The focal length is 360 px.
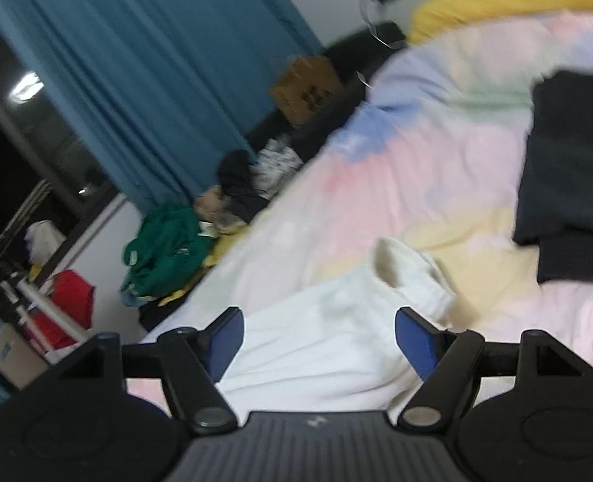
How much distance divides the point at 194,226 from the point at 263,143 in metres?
0.523

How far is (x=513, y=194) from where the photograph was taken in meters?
0.356

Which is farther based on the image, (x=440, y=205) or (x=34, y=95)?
(x=34, y=95)

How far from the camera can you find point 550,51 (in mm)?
374

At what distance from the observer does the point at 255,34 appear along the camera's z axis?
5.239 ft

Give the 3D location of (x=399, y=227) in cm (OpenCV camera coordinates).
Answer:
(13.5, -1.8, 45.8)

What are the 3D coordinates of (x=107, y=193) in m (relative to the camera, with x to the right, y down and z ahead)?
(-0.988, -0.239, 1.668)

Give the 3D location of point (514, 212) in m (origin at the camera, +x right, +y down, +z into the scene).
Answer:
(0.241, -0.031, 0.343)

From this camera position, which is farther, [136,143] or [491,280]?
[136,143]

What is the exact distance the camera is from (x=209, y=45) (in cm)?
152.5

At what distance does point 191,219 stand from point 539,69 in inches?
51.58

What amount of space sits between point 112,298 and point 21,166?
3.127ft

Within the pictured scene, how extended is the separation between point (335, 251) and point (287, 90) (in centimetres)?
121.4

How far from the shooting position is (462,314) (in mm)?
318

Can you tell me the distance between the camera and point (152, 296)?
50.96 inches

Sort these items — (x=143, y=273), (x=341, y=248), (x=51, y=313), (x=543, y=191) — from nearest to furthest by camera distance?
(x=543, y=191), (x=341, y=248), (x=51, y=313), (x=143, y=273)

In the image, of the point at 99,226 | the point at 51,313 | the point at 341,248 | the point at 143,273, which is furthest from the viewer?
the point at 99,226

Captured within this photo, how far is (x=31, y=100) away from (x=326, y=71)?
160.2 centimetres

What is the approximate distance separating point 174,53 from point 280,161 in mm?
775

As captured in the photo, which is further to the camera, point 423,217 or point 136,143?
point 136,143

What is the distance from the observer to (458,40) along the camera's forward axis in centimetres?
61.2

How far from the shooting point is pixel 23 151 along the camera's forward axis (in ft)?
4.918

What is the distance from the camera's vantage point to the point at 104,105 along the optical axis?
1.409 m
